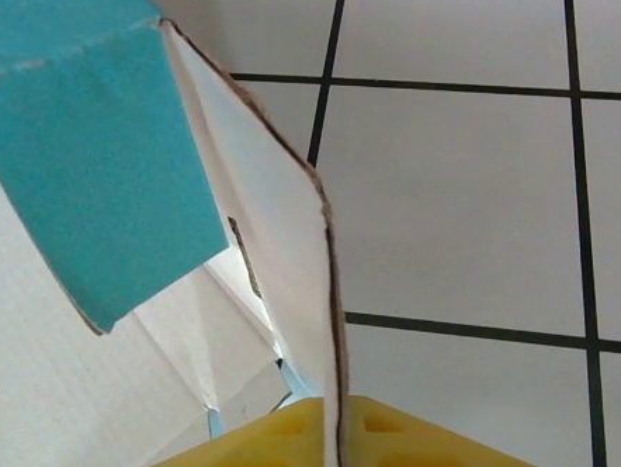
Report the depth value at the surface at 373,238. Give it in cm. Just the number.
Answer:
19.8
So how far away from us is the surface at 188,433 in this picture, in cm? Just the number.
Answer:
17.6
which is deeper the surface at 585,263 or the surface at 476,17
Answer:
surface at 476,17
